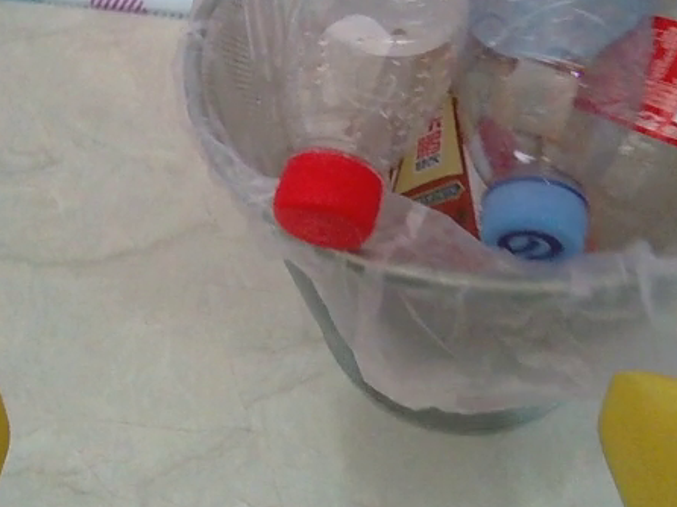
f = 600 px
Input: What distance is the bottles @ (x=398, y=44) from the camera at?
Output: 19.1 cm.
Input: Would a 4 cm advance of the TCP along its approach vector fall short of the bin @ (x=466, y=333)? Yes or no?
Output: Yes.
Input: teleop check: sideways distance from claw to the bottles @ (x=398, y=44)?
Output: 3.2 cm to the right.
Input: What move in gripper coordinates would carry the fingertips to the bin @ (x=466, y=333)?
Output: 5.1 cm to the right, 4.8 cm down and 7.4 cm forward.
